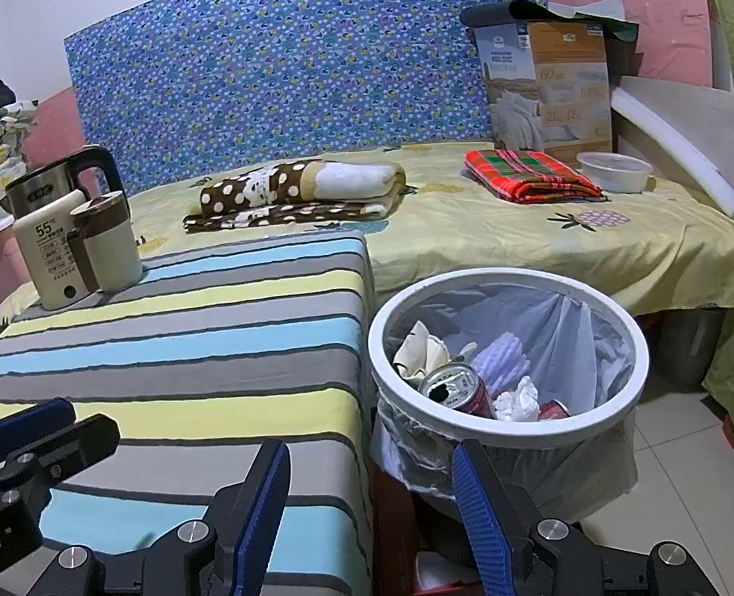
Prompt: Where in the image can you see the striped table?
Response: (173,343)

Prompt: Find a red drink can and give the pixel.
Response: (456,388)

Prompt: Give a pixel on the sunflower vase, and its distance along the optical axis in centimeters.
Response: Not visible

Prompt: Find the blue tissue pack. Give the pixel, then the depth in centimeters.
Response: No blue tissue pack in this image

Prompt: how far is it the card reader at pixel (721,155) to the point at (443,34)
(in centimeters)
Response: Not found

Prompt: Work out how far the white-rimmed bin at pixel (640,365) is from the camera's viewpoint. (in centimeters)
Response: 27.6

